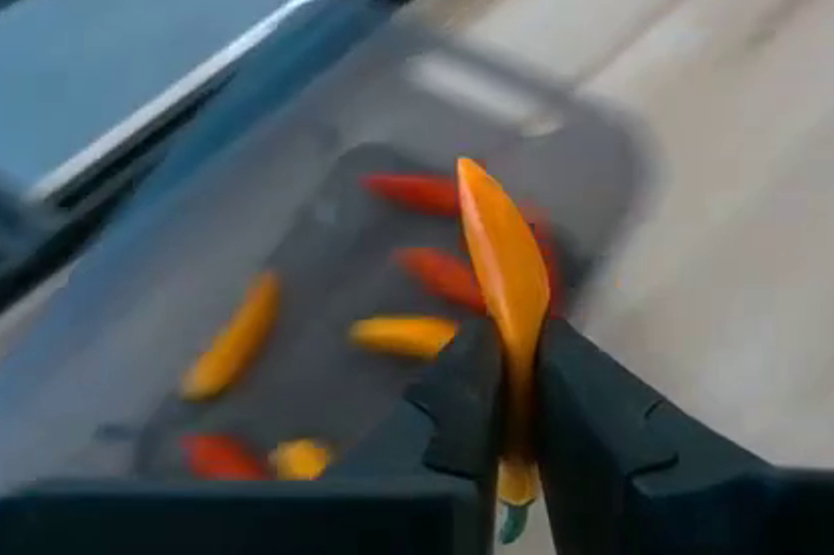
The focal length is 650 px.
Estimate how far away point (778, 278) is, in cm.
26.7
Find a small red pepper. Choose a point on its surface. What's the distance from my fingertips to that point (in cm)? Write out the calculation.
Where the fingertips would meet: at (518, 350), depth ≈ 11.0 cm
Small red pepper: at (220, 459), depth ≈ 24.1 cm
Ahead = object depth − fingertip depth = 24.1 − 11.0 = 13.1 cm
Right of the fingertips ≈ -9.9 cm
Down from the fingertips ≈ 6.4 cm
Straight-line distance = √(ahead² + right² + down²) = √(13.1² + (-9.9)² + 6.4²) = 17.6 cm
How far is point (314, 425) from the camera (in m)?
0.251
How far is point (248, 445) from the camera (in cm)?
24.9
